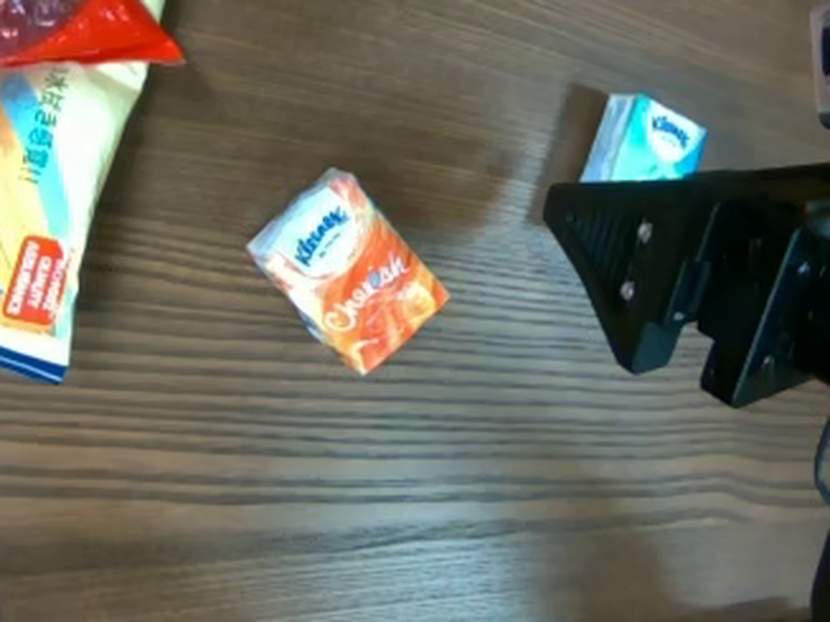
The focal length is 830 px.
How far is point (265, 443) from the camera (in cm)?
36.3
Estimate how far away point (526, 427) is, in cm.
42.9
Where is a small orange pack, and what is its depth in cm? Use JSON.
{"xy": [333, 255], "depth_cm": 33.0}
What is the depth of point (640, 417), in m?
0.465
